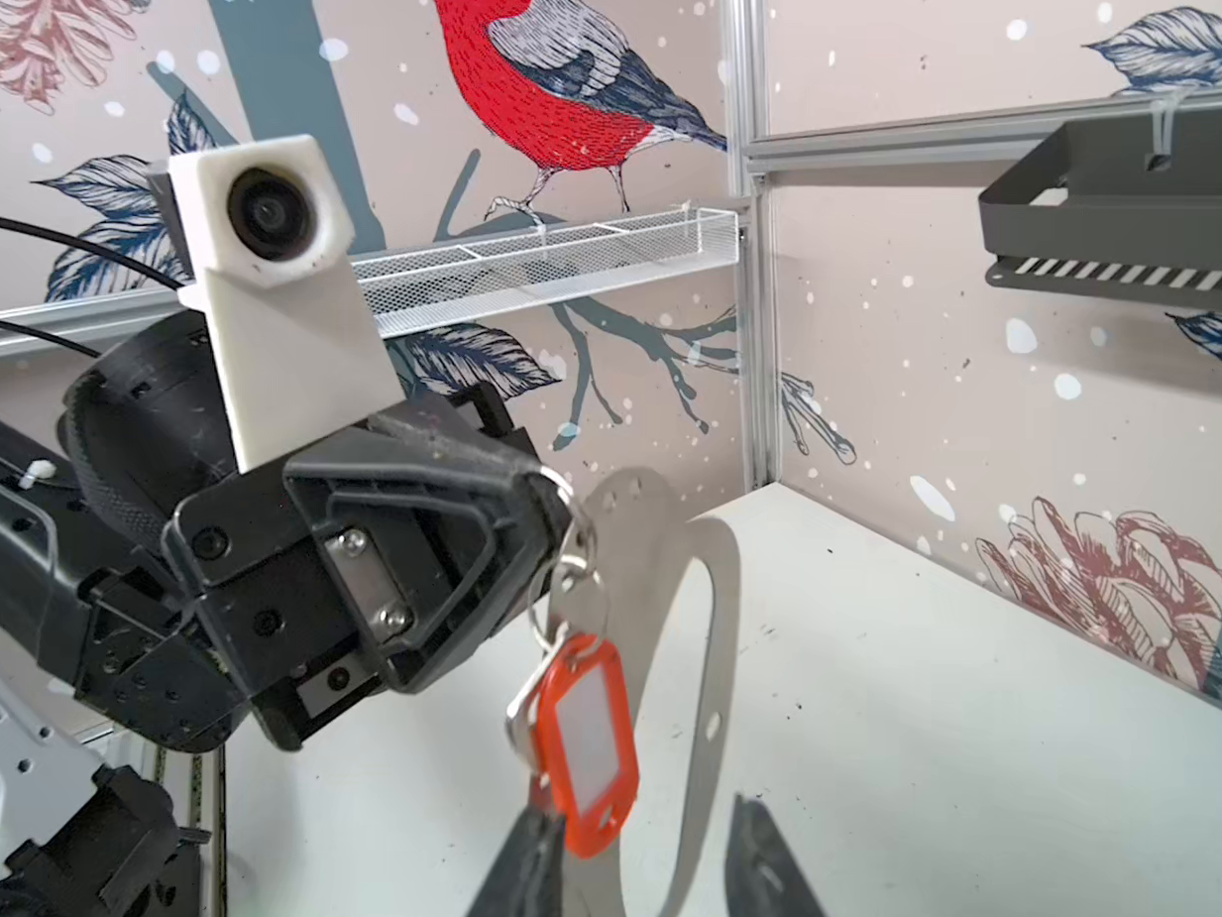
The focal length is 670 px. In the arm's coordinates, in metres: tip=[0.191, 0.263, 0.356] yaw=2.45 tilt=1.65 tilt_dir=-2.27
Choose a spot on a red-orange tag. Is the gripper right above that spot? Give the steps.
Red-orange tag: at (589, 742)
Going straight down, the gripper lands: below the picture
Gap right in the picture ≈ -0.011 m
Gap up in the picture ≈ 0.034 m
Picture right, in the arm's axes = (cos(yaw), sin(yaw)) = (cos(2.45), sin(2.45)) = (-0.770, 0.638)
Picture up, in the arm's axes = (-sin(yaw), cos(yaw)) = (-0.638, -0.770)
Move = gap right × picture right + gap up × picture up = -0.011 × (-0.770, 0.638) + 0.034 × (-0.638, -0.770) = (-0.013, -0.033) m
Target = tip + move = (0.191, 0.263) + (-0.013, -0.033) = (0.178, 0.230) m
Length of the move = √((-0.013)² + (-0.033)²) = 0.035 m
Lined up (within 0.02 m)? 0.035 ≥ 0.02, so no
